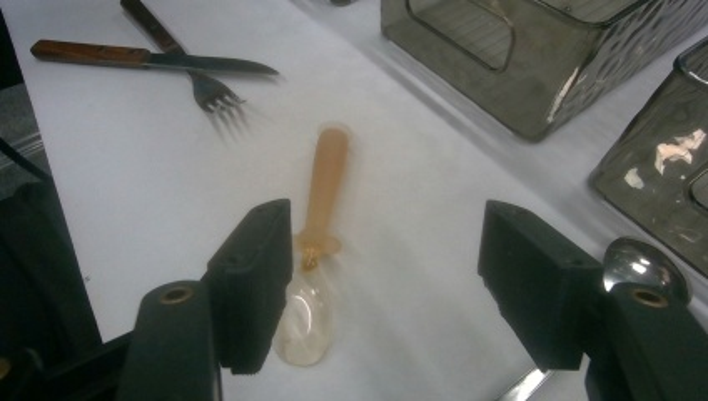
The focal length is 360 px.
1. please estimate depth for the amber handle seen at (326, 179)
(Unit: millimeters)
195 millimeters
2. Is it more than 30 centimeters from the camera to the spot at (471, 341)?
No
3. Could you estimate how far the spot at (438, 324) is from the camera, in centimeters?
16.5 centimeters
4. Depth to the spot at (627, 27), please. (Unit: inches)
6.6 inches
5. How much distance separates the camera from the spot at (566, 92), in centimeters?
18.5 centimeters
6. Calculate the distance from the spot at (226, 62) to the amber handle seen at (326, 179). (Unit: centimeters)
13.8 centimeters
